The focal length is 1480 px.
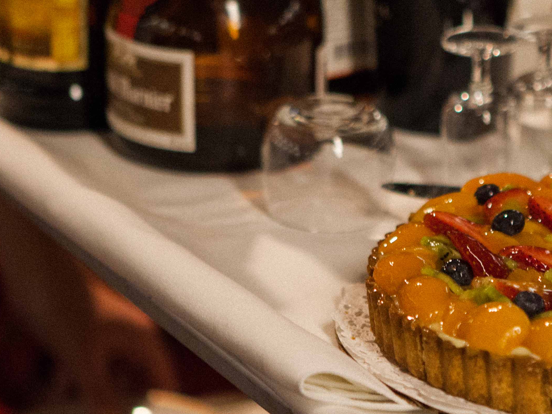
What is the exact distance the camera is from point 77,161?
100 cm

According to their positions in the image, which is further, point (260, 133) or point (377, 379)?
point (260, 133)

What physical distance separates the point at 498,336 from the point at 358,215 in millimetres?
288

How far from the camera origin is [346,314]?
29.3 inches

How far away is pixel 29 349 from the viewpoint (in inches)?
88.4

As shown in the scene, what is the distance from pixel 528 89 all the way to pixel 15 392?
1512 millimetres

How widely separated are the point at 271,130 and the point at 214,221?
0.07 m

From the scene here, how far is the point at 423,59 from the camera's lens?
1.00 meters

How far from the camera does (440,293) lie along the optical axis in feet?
2.19

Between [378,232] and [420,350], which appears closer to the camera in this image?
[420,350]

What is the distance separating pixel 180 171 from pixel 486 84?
22 cm

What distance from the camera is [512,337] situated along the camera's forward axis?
62 cm

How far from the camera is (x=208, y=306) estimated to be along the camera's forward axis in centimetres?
76

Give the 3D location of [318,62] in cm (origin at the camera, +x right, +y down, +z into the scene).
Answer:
(3, -10, 98)

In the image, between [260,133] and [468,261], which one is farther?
[260,133]

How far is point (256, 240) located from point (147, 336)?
2.45ft

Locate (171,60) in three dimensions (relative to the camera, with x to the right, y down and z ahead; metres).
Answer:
(-0.06, -0.09, 0.93)

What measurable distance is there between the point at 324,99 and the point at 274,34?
0.06m

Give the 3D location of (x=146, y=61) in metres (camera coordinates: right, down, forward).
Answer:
(-0.08, -0.09, 0.94)

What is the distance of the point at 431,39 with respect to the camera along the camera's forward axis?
3.25 feet

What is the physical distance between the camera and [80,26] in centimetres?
101
